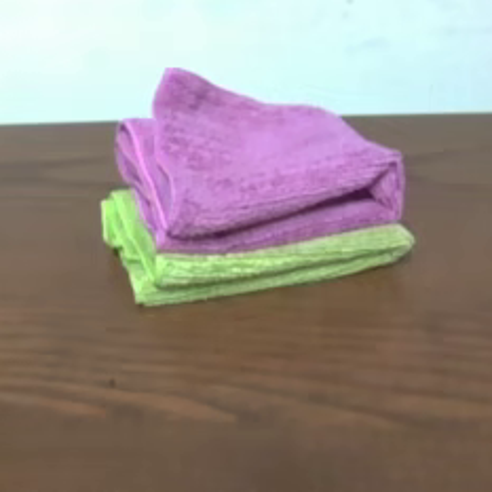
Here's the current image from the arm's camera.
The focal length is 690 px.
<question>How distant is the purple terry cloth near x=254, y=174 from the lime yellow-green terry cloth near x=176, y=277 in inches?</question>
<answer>2.7</answer>
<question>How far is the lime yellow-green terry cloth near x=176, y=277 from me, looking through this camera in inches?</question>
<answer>14.6</answer>
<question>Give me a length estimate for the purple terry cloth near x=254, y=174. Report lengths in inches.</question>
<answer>6.2</answer>
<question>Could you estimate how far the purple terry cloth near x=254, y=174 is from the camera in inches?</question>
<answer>14.5</answer>
